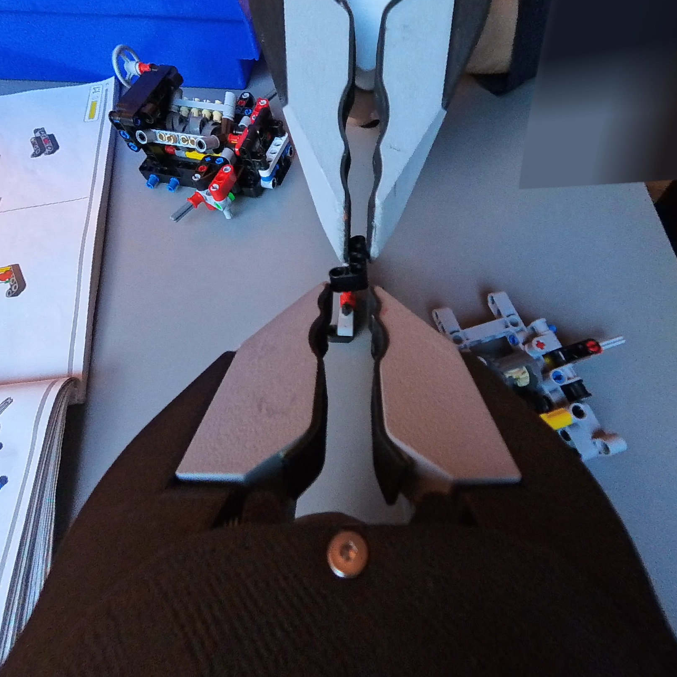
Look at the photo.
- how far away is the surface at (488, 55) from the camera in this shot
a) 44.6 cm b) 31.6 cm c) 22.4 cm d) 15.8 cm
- c
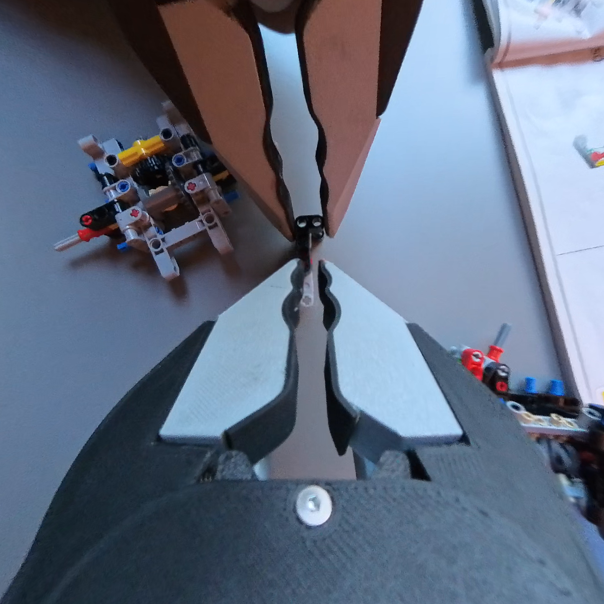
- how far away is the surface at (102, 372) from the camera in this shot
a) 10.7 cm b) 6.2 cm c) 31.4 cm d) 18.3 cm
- d
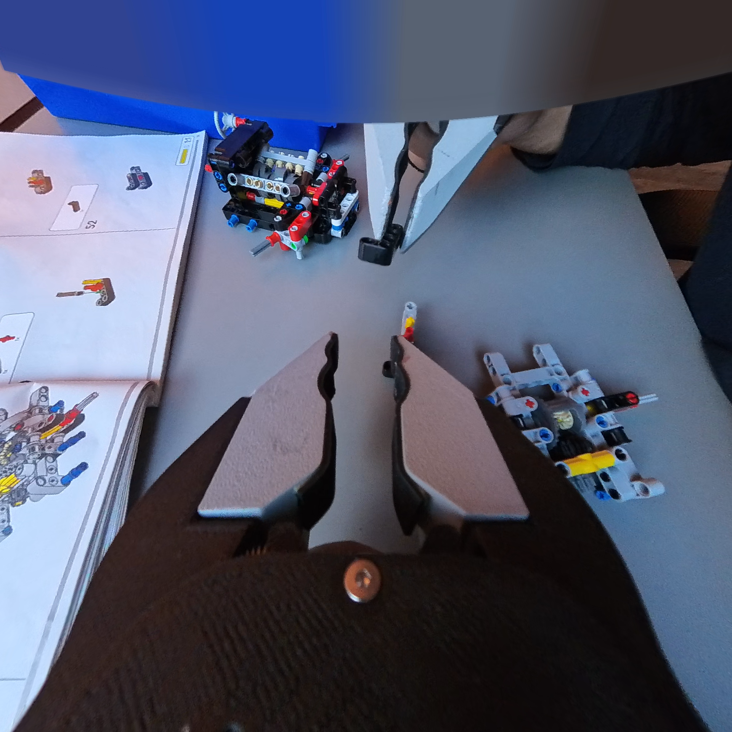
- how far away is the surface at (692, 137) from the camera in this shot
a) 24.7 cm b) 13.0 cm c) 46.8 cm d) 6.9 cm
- a
